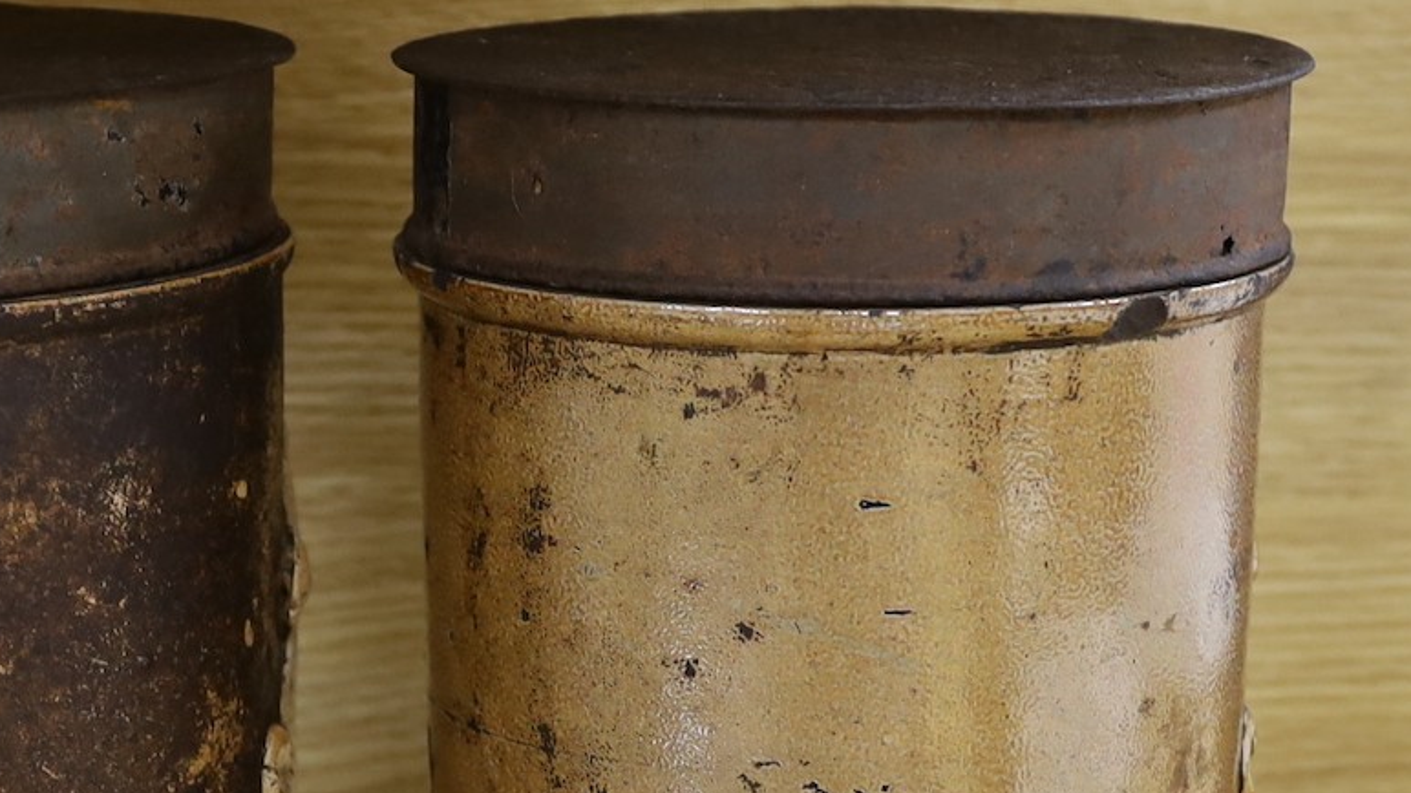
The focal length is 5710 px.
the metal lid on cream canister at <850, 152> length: 15.8 centimetres.
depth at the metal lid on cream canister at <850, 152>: 102.5 centimetres.
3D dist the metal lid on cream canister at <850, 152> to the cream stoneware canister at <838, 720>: 10.7 centimetres.
